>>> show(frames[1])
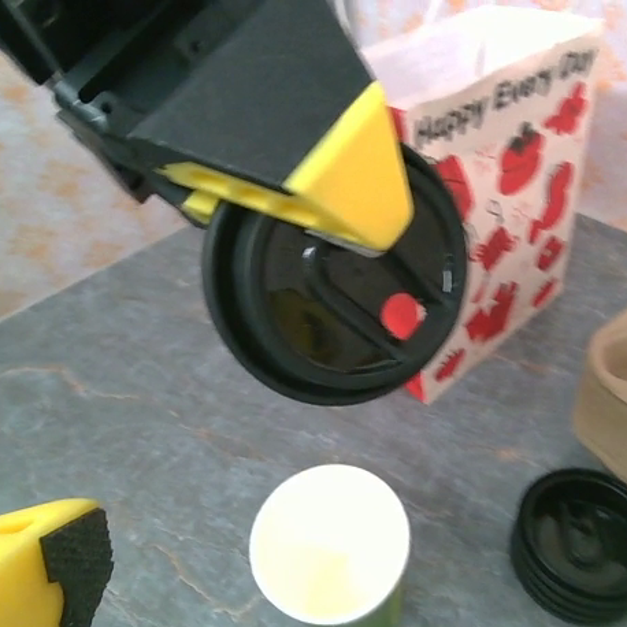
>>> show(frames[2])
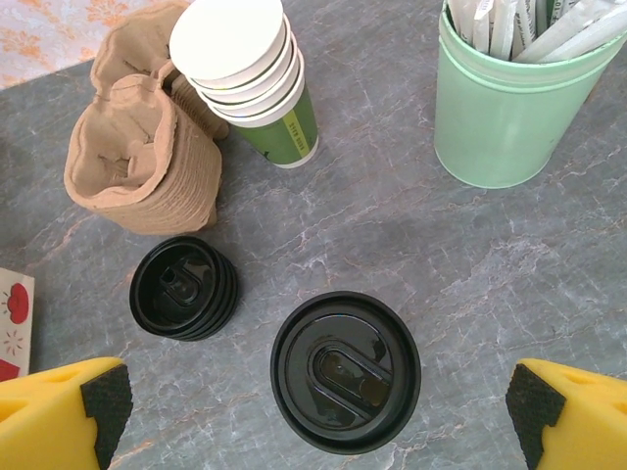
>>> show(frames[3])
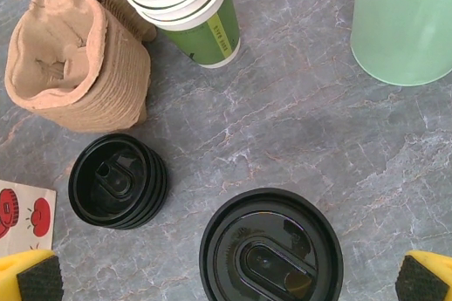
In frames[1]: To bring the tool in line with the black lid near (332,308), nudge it left.
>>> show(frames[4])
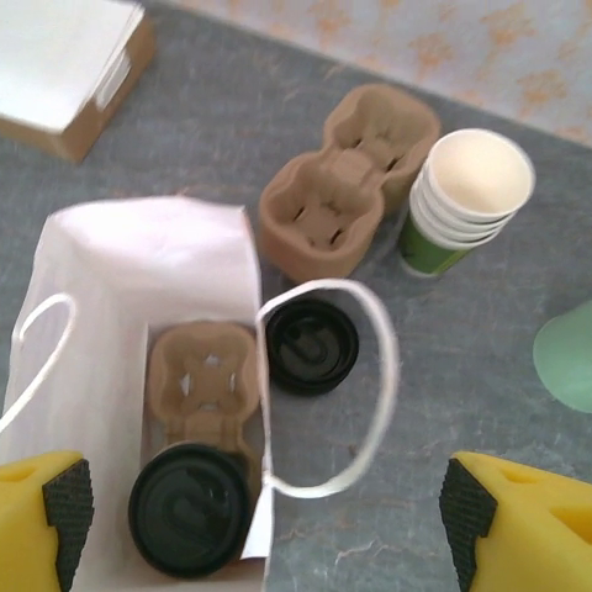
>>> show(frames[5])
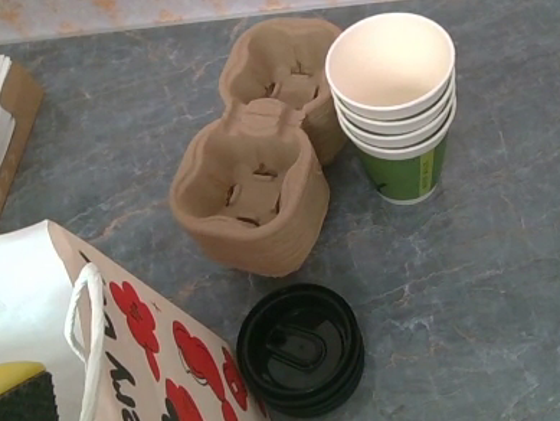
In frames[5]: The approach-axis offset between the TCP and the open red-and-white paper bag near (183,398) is 0.133m.
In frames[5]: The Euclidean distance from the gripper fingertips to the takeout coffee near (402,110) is 0.292m.
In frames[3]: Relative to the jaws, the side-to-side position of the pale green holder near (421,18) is 0.133m right.
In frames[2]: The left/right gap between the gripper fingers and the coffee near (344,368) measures 0.015m right.
